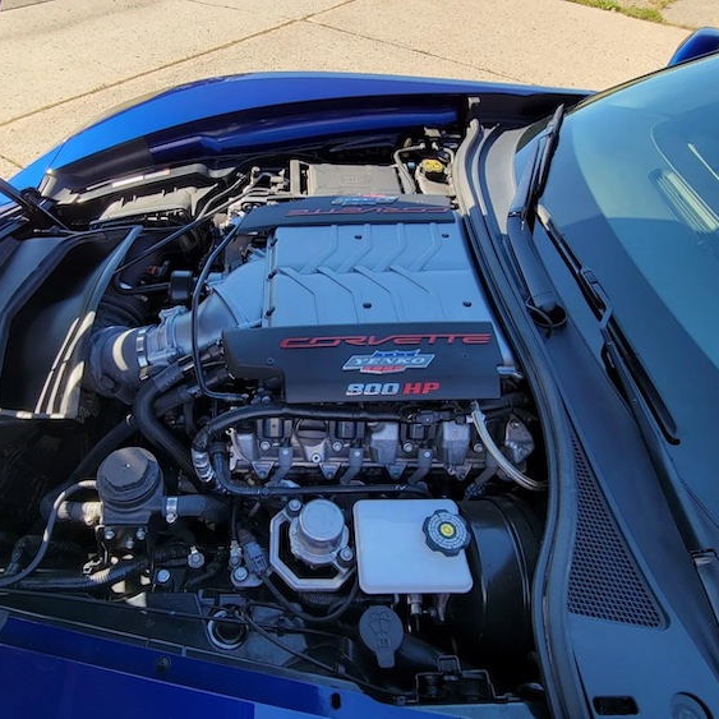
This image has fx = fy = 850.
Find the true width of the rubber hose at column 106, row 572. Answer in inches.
About 1.2 in across.
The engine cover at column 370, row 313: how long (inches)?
18.1 in, roughly.
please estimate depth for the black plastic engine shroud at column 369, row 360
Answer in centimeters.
Roughly 138.0 cm.
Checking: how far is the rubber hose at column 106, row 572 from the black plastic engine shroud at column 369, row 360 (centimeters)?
53.9 cm
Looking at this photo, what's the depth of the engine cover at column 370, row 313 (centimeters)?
Roughly 146.7 cm from the viewpoint.
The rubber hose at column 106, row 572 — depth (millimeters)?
1343 mm, roughly.
